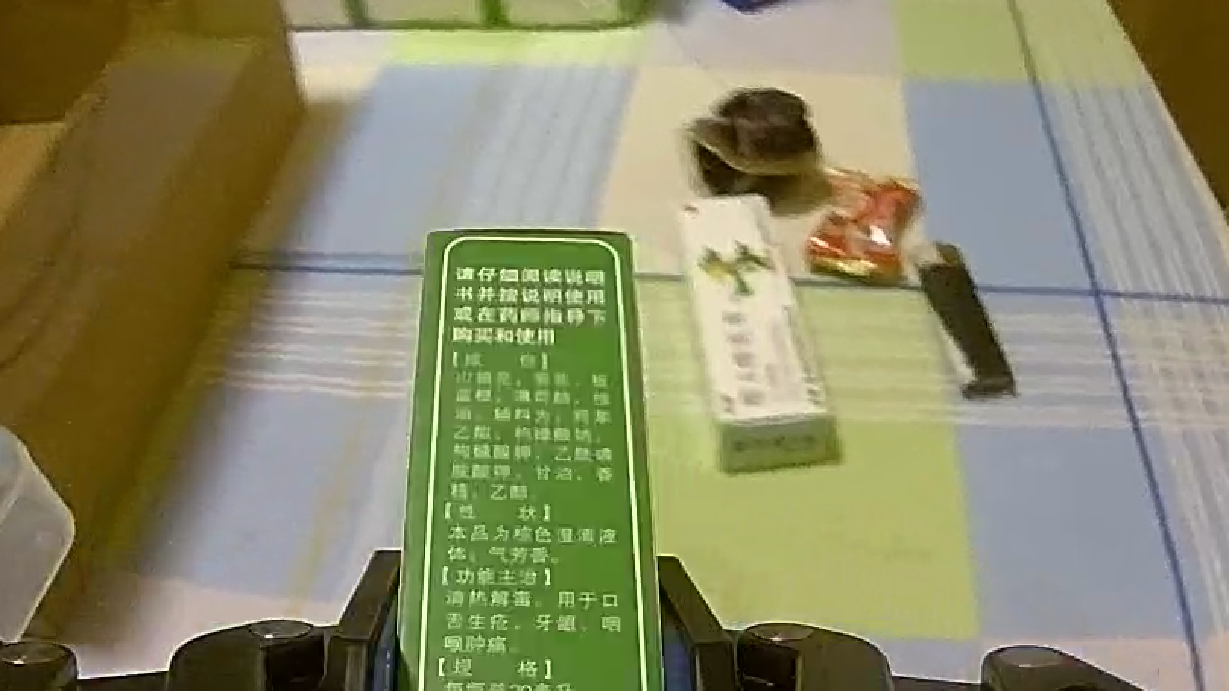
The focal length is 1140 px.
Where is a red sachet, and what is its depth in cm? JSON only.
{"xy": [863, 224], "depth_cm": 48.5}
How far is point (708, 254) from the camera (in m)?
0.459
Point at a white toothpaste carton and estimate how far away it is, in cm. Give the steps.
Position in the image: (755, 354)
Endpoints: (695, 342), (801, 321)
Size in the image = √((801 − 695)² + (342 − 321)²) = 108 px
Physical size ≈ 4.2 cm
Depth = focal length × physical size / size in the image = 1140 × 4.2 / 108 = 44.3 cm
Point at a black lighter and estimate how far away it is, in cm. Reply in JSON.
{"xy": [969, 324], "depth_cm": 44.2}
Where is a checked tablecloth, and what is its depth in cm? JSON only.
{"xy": [1061, 110], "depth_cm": 56.6}
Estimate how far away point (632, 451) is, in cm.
13.2
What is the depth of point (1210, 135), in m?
0.897
